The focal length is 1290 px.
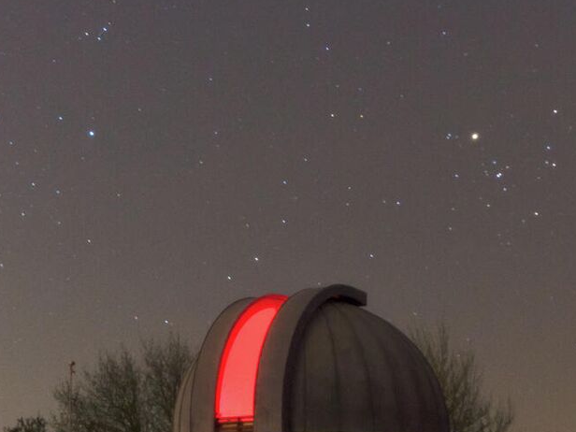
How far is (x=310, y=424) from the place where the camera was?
25609 millimetres

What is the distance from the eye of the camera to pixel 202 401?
26552mm

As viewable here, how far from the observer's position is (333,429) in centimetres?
2574

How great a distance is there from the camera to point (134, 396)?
4149cm

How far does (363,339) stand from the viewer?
27165 mm

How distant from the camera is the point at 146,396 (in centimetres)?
4192

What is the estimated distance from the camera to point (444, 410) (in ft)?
93.9

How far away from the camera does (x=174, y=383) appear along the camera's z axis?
138 feet
